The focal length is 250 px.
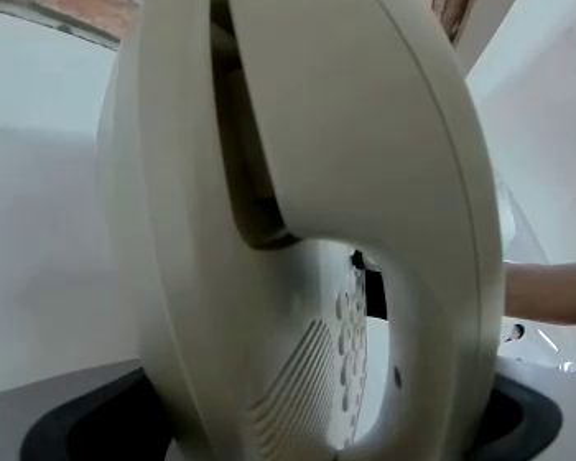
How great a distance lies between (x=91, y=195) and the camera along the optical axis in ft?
0.63

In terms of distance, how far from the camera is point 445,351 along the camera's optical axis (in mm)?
47

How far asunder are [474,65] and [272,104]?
1052mm

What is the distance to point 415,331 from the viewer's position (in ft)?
0.17

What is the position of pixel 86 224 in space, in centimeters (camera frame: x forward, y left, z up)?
(18.8, 17.7, 0.6)

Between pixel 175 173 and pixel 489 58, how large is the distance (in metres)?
1.19

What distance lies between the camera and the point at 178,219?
0.05 meters

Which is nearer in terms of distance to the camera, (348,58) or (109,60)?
(348,58)

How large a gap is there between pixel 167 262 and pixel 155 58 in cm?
4.8

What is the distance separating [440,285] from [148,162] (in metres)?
0.07

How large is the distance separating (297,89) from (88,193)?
0.741 feet

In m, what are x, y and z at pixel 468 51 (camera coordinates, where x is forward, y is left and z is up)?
(0.624, -0.609, 0.626)

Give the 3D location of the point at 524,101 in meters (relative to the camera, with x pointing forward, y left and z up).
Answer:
(1.887, -2.577, 1.460)

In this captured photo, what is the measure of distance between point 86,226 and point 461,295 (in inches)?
10.14

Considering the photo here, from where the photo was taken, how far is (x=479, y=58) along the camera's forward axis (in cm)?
60.3

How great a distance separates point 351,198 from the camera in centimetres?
5.0

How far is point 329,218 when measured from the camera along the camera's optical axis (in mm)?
52

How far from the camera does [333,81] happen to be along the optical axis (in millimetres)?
47

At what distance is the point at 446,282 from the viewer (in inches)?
1.80

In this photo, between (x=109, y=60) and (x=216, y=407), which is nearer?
(x=216, y=407)

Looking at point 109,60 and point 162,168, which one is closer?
point 162,168
